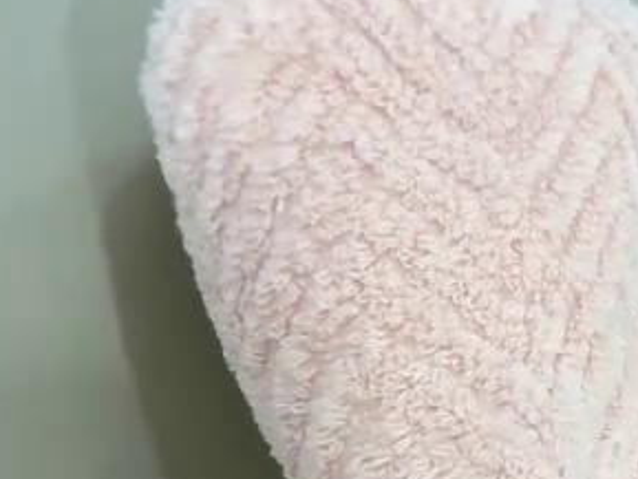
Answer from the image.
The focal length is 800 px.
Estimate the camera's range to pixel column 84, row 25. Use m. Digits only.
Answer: 0.162
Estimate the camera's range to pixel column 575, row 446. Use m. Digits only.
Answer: 0.121
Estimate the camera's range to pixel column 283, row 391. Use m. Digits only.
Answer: 0.117
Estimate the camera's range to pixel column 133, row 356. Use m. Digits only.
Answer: 0.161
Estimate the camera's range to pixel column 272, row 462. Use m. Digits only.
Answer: 0.179
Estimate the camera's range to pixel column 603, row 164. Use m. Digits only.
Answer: 0.130
